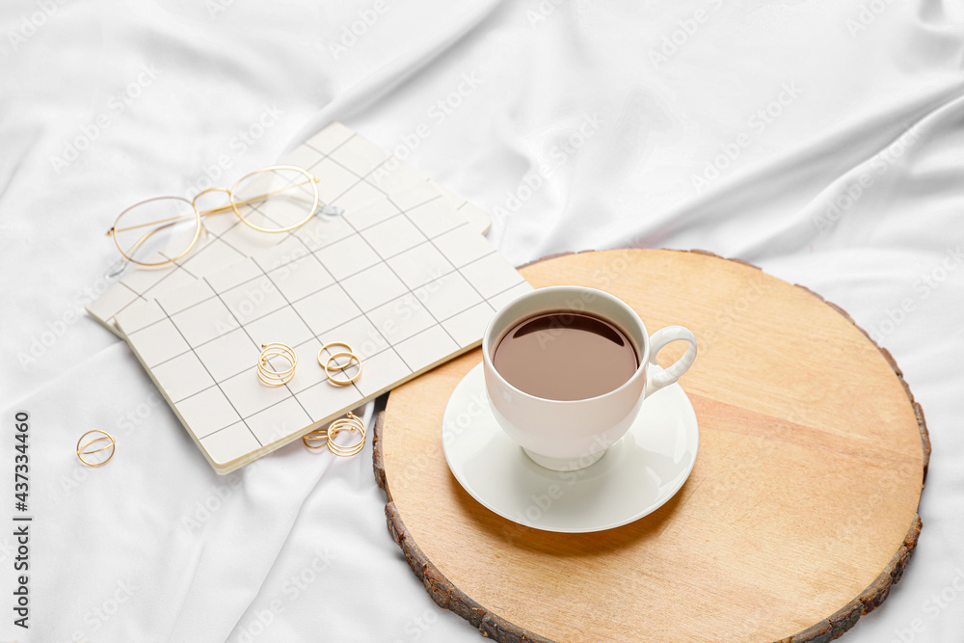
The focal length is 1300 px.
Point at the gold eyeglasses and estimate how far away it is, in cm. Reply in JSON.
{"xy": [186, 221], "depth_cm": 89.2}
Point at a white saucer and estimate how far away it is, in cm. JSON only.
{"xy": [571, 491], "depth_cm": 66.0}
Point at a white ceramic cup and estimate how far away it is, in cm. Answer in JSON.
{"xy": [582, 416], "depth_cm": 61.5}
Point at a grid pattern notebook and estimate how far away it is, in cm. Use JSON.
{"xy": [313, 304], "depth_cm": 78.2}
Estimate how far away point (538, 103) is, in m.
0.97
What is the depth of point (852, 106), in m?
0.92
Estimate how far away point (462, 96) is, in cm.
99.1
